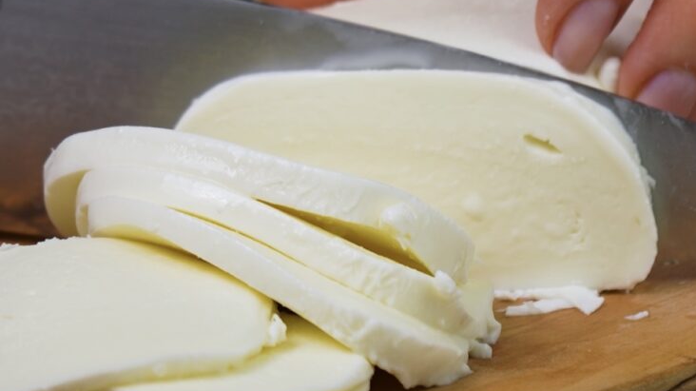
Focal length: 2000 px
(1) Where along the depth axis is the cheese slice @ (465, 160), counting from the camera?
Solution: 0.317 meters
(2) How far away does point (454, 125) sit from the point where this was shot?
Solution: 0.316 meters
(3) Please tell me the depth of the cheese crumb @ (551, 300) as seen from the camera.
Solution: 0.315 meters
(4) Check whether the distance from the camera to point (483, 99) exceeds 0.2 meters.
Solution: Yes
